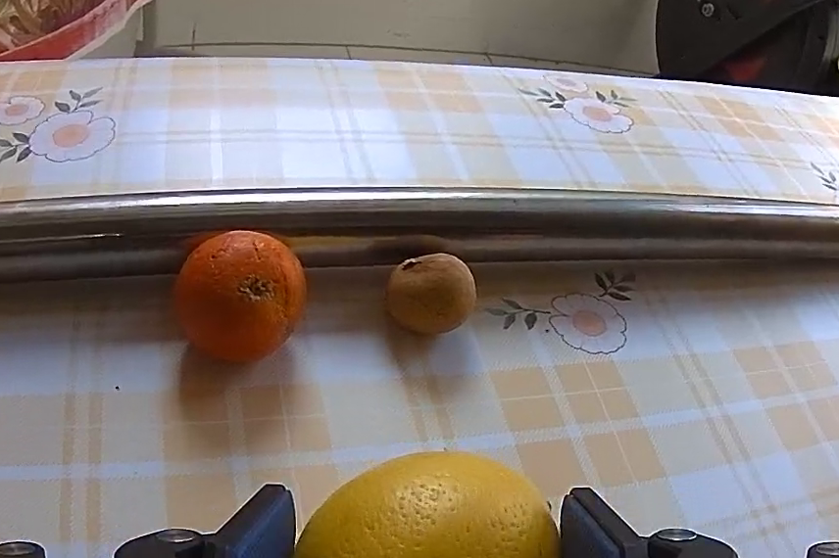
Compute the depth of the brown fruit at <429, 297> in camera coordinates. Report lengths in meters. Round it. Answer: 0.23 m
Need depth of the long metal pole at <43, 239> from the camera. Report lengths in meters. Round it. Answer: 0.21 m
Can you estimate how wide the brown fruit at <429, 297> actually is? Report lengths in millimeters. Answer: 29 mm
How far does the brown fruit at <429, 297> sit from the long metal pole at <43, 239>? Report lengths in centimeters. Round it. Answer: 13 cm
